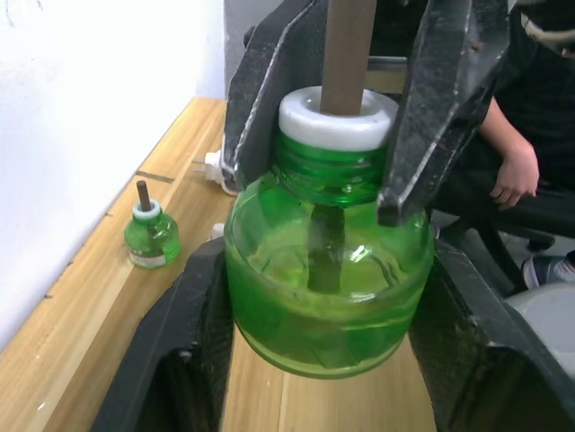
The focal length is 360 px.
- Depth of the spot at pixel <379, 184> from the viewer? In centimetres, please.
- 6.4 centimetres
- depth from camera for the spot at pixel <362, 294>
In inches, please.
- 2.6 inches
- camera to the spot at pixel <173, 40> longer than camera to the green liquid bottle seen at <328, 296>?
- yep
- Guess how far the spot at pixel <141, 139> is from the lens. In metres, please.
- 0.400 metres
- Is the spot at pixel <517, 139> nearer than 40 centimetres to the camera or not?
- nope
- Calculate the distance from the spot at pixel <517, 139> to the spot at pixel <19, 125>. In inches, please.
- 34.6 inches
